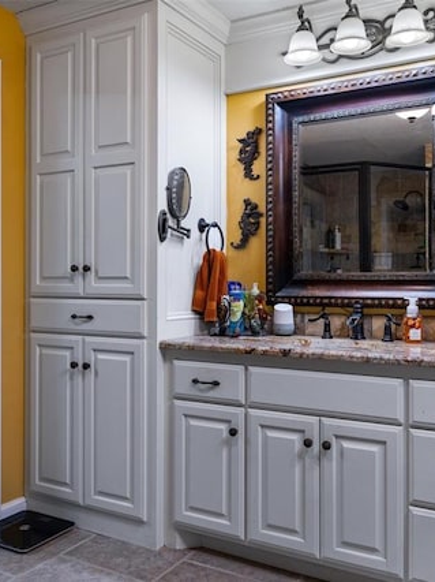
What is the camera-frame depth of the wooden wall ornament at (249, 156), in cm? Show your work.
Edges: (254, 127), (251, 180)
Physical span across the view ≈ 26.2 cm
Span in pixels = sqrt((254 - 251)^2 + (180 - 127)^2) = 53 px
Focal length ≈ 570 px
Depth = focal length * physical span / span in pixels = 570 * 26.2 / 53 = 281.8 cm
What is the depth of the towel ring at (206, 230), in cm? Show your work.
Edges: (200, 218), (223, 251)
Physical span across the view ≈ 19.5 cm
Span in pixels = sqrt((223 - 200)^2 + (251 - 218)^2) = 40 px
Depth = focal length * physical span / span in pixels = 570 * 19.5 / 40 = 277.9 cm
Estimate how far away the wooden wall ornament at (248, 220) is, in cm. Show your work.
Edges: (252, 199), (237, 249)
Physical span across the view ≈ 25.6 cm
Span in pixels = sqrt((252 - 237)^2 + (249 - 199)^2) = 52 px
Depth = focal length * physical span / span in pixels = 570 * 25.6 / 52 = 280.6 cm
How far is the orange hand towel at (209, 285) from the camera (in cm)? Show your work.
Edges: (218, 249), (205, 322)
Physical span across the view ≈ 33.7 cm
Span in pixels = sqrt((218 - 205)^2 + (322 - 249)^2) = 74 px
Depth = focal length * physical span / span in pixels = 570 * 33.7 / 74 = 259.6 cm
